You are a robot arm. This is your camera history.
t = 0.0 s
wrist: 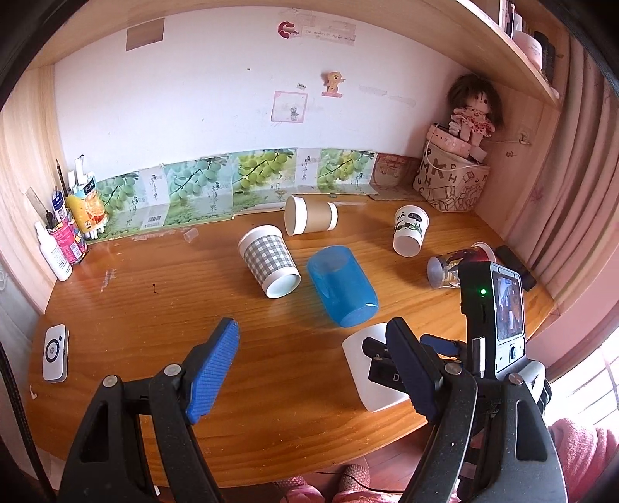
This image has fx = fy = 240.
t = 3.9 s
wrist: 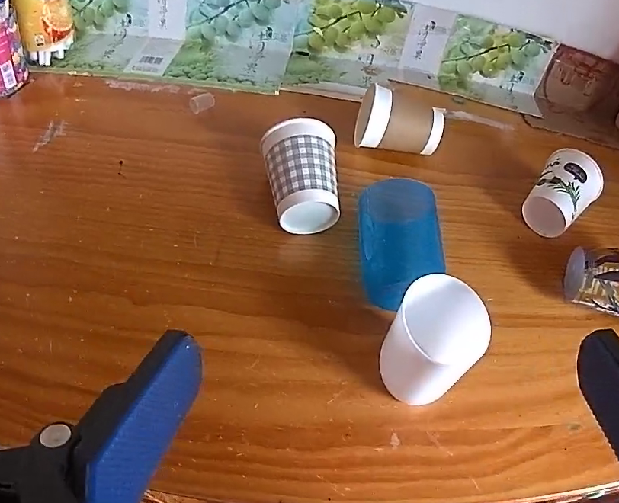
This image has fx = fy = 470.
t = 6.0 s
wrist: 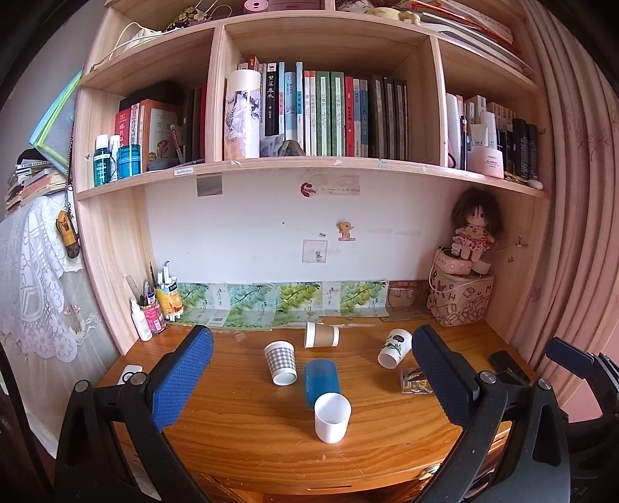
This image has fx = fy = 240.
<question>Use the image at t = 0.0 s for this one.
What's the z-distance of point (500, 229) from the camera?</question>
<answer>54.7 cm</answer>
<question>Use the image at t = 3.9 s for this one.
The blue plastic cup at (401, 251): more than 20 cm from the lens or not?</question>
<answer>yes</answer>
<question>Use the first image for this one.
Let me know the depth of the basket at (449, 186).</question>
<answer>53.3 cm</answer>
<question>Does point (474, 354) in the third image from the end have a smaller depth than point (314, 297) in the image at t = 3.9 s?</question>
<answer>yes</answer>
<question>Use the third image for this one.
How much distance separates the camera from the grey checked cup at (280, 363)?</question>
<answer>46.8 cm</answer>
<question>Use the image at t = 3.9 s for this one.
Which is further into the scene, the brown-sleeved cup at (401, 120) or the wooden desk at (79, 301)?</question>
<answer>the brown-sleeved cup</answer>
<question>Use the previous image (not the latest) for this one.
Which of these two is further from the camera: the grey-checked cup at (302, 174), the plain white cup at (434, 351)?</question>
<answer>the grey-checked cup</answer>
